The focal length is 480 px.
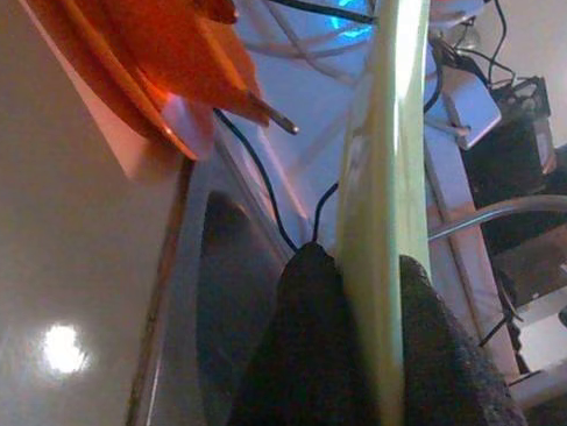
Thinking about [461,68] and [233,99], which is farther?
[461,68]

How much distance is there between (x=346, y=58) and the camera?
0.48 metres

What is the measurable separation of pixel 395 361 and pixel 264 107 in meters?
0.25

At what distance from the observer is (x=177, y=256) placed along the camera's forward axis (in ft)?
0.82

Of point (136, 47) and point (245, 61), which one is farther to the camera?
point (245, 61)

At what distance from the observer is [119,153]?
238 millimetres

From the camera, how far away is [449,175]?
1.809 feet

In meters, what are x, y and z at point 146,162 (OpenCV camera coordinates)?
(-0.073, -0.027, 0.263)

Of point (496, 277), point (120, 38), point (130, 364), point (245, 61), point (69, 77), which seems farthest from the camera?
point (496, 277)

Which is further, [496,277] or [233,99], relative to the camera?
[496,277]

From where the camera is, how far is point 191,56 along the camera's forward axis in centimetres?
27.7

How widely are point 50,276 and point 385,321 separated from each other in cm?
12.6

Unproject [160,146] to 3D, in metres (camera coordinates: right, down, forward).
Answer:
(-0.074, -0.040, 0.293)

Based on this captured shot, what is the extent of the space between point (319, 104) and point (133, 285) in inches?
14.02

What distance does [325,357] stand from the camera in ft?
0.20

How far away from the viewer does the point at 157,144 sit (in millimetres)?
290

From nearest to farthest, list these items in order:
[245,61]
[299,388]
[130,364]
1. [299,388]
2. [130,364]
3. [245,61]

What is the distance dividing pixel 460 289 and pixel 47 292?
623 mm

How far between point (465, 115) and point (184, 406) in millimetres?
426

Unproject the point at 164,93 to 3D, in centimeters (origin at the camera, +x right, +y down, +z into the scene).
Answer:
(-7.5, -7.5, 31.1)

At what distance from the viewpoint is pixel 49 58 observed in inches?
8.38

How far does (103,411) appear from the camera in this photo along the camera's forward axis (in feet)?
0.49
